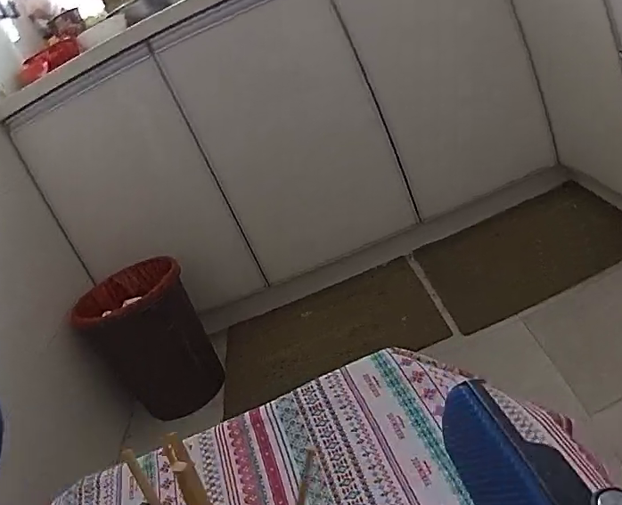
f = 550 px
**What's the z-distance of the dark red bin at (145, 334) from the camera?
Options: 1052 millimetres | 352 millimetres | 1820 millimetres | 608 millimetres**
1052 millimetres

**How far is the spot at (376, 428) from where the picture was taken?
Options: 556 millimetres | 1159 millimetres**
556 millimetres

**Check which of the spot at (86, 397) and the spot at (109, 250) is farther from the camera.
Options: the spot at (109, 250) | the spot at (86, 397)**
the spot at (109, 250)

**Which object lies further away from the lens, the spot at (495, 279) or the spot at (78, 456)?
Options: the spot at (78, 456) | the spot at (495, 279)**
the spot at (495, 279)

